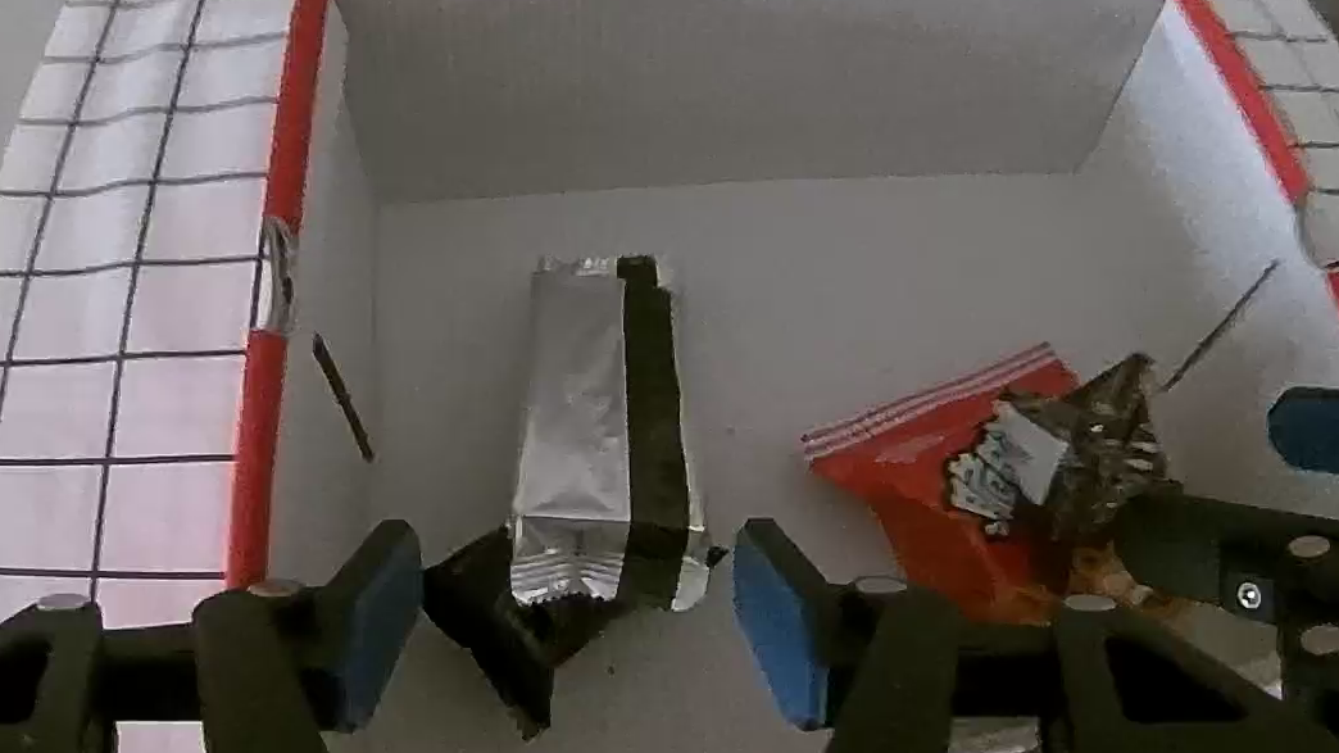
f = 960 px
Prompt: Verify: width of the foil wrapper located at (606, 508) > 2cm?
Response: yes

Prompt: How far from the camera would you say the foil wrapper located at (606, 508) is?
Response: 22.2cm

